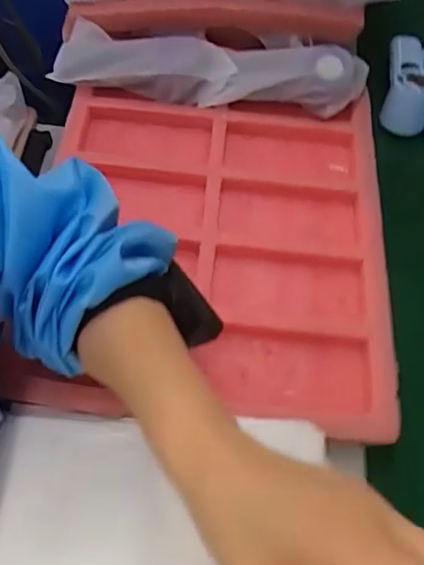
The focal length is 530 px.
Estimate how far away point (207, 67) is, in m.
0.569
